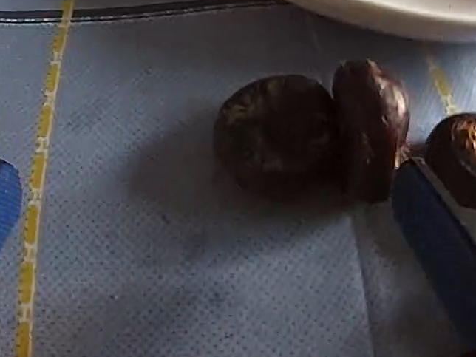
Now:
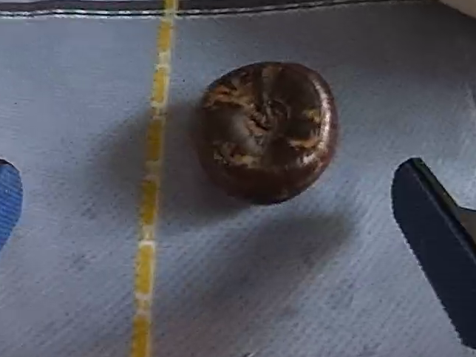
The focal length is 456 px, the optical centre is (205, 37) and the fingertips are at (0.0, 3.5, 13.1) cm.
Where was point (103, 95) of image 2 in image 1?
[7, 90]
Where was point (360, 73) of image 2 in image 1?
[217, 69]
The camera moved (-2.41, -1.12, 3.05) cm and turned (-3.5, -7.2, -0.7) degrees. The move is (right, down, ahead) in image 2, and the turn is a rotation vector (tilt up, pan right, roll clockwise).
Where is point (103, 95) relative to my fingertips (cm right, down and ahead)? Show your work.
Match in image 1: (7, 90)
Lens distortion: noticeable, but triangulation still works here
Without the rotation = (7, 90) rotated by (3.5, 7.2, 0.7) degrees = (72, 58)
Shift in y = 58 − 95 = -37 px
Pixels from centre = 58 − 37 = 21 px
Depth = (focal length × move down − pixels from centre × move ahead) ÷ shift = (456 × (-1.12) − 21 × 3.05) ÷ (-37) = (-510.72 − 64.05) ÷ (-37) = -574.77 ÷ (-37) = 15.5 cm
Right of the camera = (x − centre x) × depth ÷ focal length = (103 − 205) × 15.5 ÷ 456 = -3.5 cm
Down from the camera = (y − centre y) × depth ÷ focal length = (95 − 37) × 15.5 ÷ 456 = 2.0 cm
Offset = (right, down, depth) − fingertips = (-3.5, 2.0, 15.5) − (0.0, 3.5, 13.1) = (-3.5, -1.5, 2.4) cm
Between the fingers? no
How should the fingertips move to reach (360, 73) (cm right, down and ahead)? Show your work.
Match in image 1: (217, 69)
Lens distortion: too large to triangulate
Depth by eye ≈ 14.6 cm
Right of the camera ≈ 5.2 cm
Down from the camera ≈ 1.2 cm
Offset = (right, down, depth) − fingertips = (5.2, 1.2, 14.6) − (0.0, 3.5, 13.1) = (5.2, -2.3, 1.5) cm
Between the fingers? no
